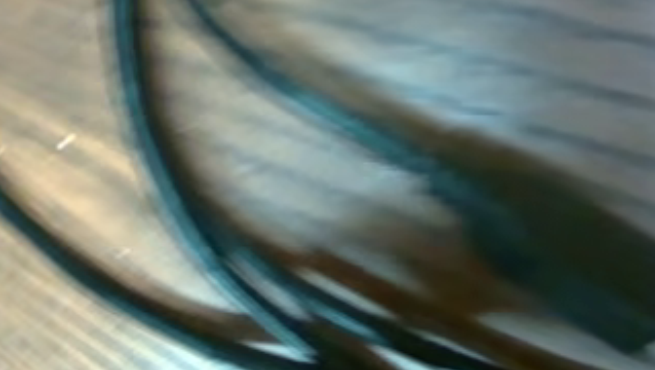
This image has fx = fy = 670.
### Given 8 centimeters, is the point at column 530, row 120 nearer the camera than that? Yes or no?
No

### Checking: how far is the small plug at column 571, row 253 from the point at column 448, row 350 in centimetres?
2.5 centimeters

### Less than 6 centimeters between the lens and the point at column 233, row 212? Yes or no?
No

